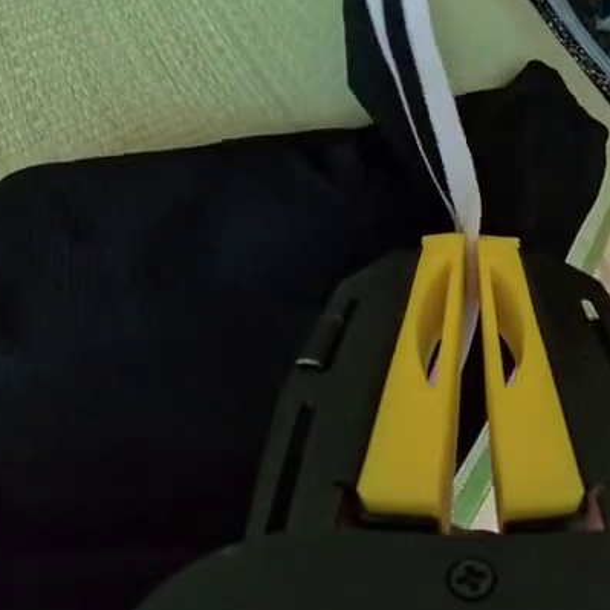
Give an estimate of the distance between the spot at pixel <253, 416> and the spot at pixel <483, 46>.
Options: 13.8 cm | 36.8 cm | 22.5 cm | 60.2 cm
60.2 cm
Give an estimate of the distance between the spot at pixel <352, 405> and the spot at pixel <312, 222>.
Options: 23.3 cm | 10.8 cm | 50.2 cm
23.3 cm
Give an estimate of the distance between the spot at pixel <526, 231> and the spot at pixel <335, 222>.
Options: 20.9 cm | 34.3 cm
20.9 cm
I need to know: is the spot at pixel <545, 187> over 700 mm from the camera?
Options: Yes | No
No
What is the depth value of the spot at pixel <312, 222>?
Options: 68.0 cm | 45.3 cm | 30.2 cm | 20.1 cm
30.2 cm
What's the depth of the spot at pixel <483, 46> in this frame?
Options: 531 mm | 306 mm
531 mm
